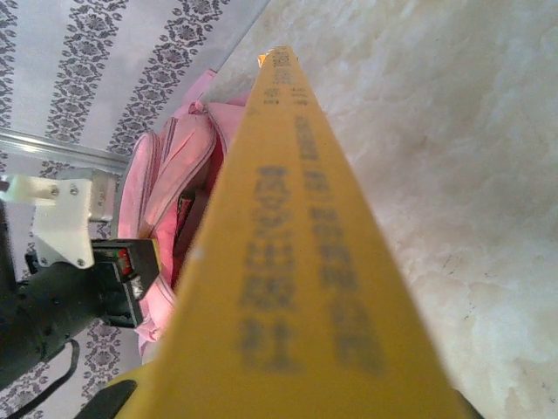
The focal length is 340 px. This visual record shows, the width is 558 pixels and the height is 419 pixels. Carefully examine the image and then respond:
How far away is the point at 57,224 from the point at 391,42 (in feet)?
1.091

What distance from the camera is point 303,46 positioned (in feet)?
1.420

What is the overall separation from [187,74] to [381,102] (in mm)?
504

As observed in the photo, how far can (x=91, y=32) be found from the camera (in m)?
0.584

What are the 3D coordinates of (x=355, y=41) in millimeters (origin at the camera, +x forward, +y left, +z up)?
(359, -79, 178)

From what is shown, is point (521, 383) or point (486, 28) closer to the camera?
point (521, 383)

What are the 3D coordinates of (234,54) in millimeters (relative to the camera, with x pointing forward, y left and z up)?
(603, 81, 275)

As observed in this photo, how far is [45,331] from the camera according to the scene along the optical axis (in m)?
0.233

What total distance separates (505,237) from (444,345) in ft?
0.282

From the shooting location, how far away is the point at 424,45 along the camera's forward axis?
0.290 m

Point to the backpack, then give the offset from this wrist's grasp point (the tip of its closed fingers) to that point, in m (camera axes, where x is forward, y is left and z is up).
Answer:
[175, 167], offset (0.309, 0.125, 0.086)

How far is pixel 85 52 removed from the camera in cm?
61.8

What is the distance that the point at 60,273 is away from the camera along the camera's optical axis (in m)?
0.259

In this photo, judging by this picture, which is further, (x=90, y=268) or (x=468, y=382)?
(x=90, y=268)

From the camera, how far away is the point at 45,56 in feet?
2.017

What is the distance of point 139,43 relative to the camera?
24.21 inches

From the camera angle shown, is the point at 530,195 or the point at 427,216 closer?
the point at 530,195

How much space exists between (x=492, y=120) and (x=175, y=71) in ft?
2.009
